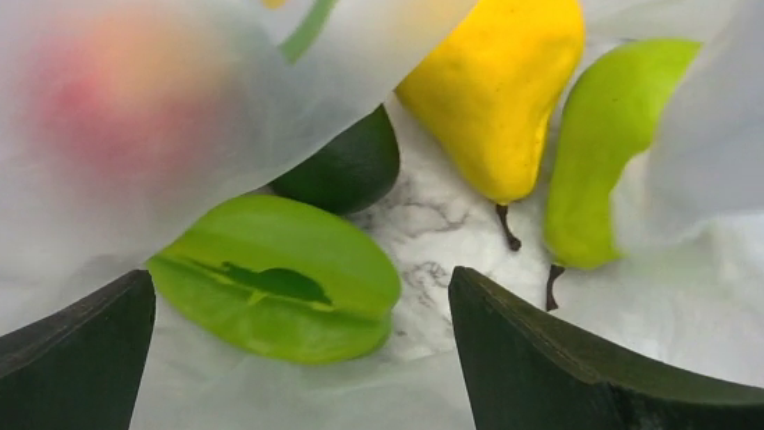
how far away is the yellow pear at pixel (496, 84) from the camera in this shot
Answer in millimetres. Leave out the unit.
197

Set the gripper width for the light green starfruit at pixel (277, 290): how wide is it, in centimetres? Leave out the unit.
5.5

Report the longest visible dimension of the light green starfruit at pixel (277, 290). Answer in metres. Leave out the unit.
0.080

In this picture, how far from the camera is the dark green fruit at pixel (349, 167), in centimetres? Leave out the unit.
19.6

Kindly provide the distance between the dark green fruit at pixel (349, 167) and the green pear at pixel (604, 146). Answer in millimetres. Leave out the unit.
89

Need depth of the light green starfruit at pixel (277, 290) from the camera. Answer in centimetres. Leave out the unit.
18.5

